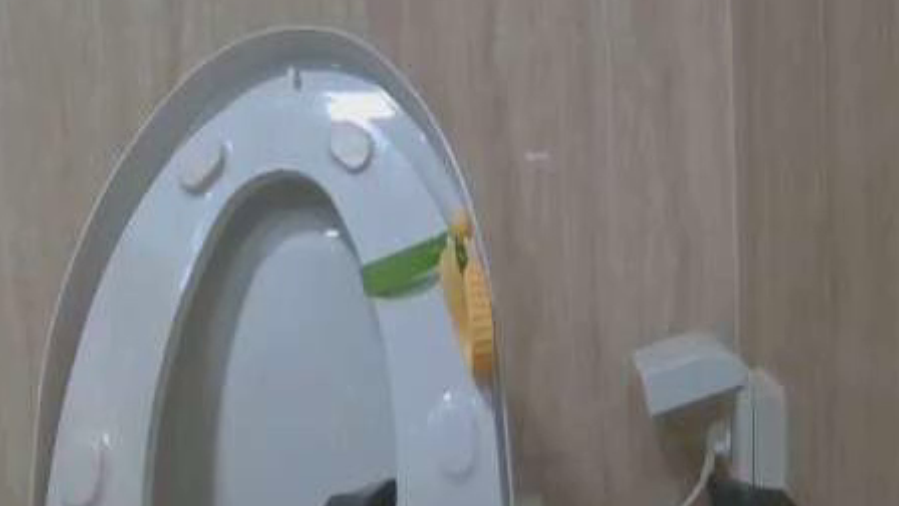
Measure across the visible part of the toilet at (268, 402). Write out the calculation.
Actual size ≈ 36.4 cm
Opposite edges: (41, 391), (503, 415)
Size in the image = √((503 - 41)² + (415 - 391)²) = 463 px
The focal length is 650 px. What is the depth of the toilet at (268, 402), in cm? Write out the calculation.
Depth = focal length · actual size / size in the image = 650 · 36.4 / 463 = 51.1 cm
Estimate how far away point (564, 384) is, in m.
0.820
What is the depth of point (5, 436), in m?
0.812
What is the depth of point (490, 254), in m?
0.811
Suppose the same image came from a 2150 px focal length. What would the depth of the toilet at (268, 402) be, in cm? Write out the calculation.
Depth = focal length · actual size / size in the image = 2150 · 36.4 / 463 = 169.0 cm
